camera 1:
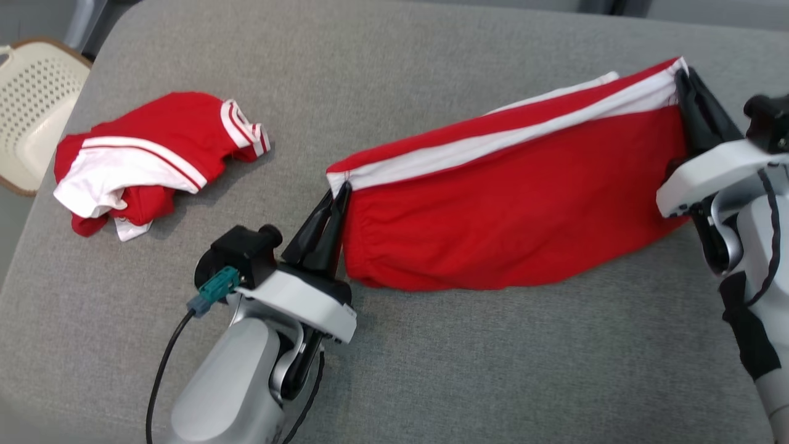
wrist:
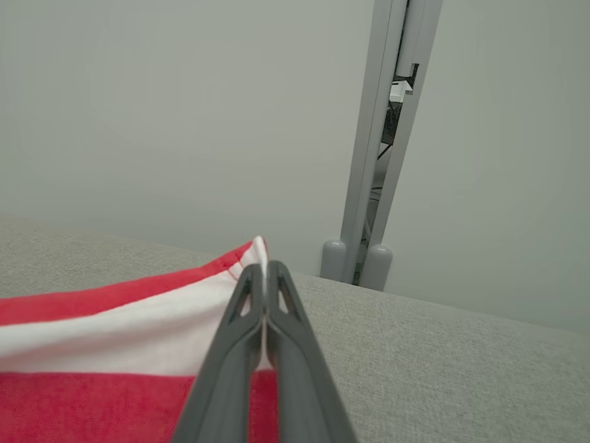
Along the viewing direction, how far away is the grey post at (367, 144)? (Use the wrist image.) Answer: 0.460 m
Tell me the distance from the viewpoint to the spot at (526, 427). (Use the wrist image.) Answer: 0.170 m
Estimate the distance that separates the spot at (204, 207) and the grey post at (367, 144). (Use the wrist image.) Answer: 0.308 m
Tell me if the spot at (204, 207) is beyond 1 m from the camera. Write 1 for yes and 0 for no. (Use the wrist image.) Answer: 0
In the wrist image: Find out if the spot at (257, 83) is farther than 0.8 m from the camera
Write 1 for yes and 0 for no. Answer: 0
